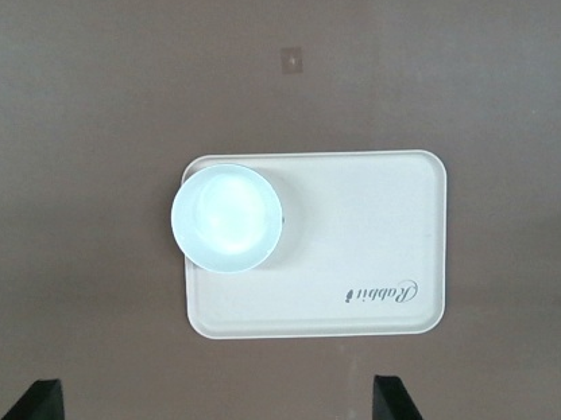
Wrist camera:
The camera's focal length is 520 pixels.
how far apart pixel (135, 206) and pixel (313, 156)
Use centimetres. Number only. 21.6
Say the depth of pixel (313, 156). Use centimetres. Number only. 60.6
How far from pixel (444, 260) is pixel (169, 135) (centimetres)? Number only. 35.5
